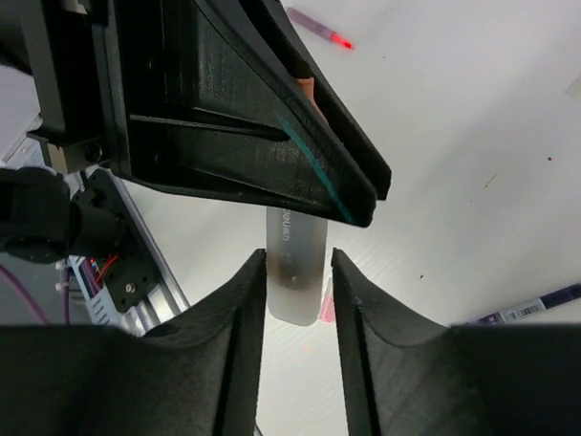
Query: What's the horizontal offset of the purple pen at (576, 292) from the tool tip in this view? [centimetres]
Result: right 19.5 cm
